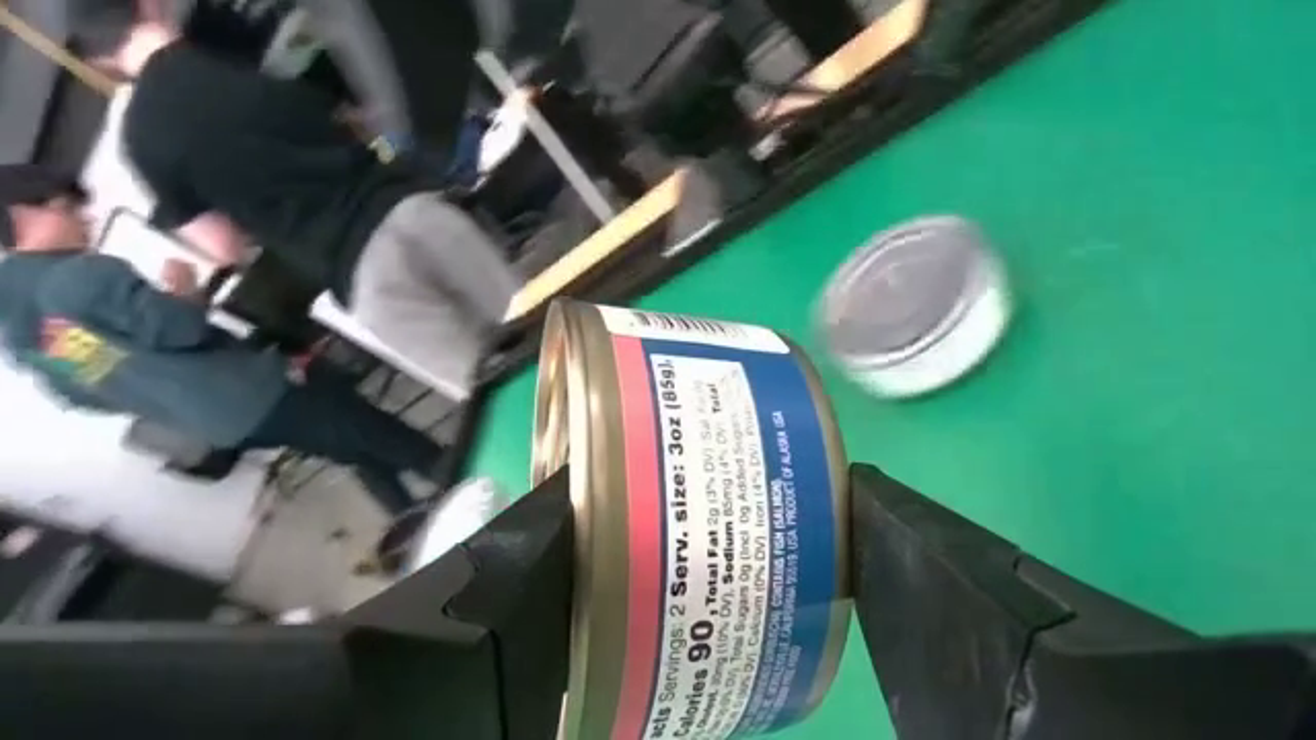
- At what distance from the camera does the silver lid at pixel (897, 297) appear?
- ~0.311m
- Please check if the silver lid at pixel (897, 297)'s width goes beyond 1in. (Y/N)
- Y
